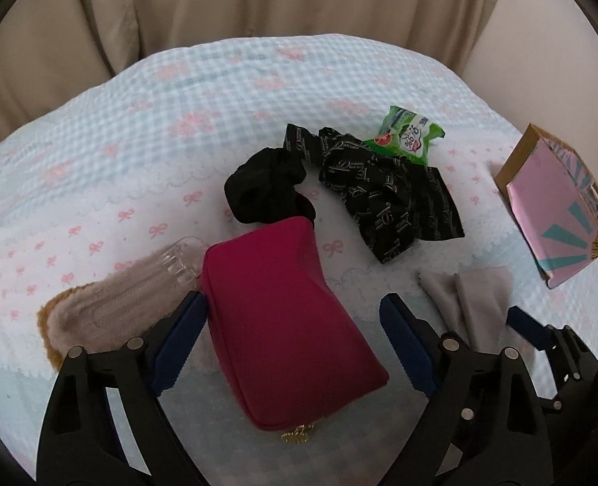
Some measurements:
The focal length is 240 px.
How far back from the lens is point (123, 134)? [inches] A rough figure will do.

Approximately 8 in.

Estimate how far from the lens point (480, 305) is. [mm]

It's about 140 mm away.

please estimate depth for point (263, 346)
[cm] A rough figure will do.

It's 10 cm away.

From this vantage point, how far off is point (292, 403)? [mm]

Approximately 84 mm.

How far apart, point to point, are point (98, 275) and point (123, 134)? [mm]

I'd say 185 mm.

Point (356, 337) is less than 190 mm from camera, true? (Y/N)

Y.

